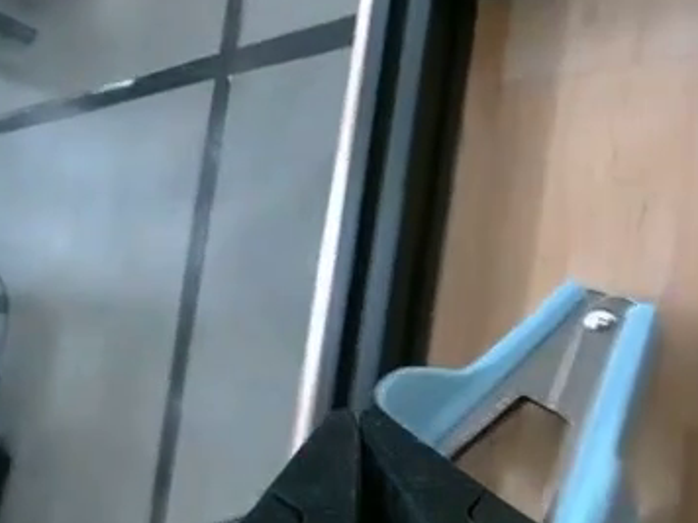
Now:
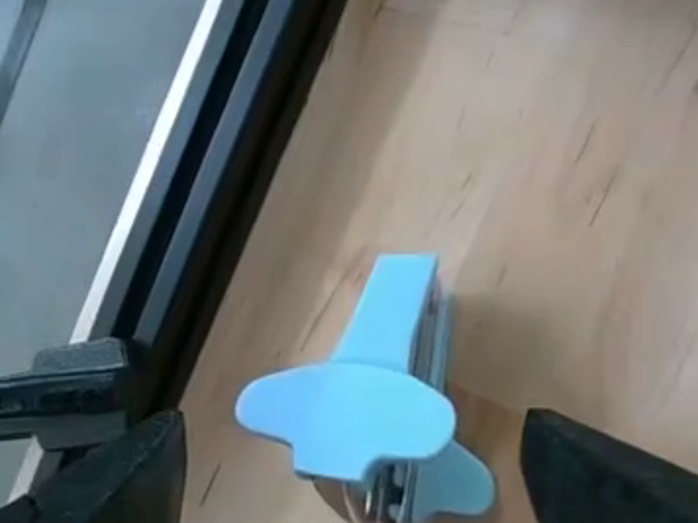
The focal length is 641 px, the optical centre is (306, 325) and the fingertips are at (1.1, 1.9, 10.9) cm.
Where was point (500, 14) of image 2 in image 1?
[622, 50]
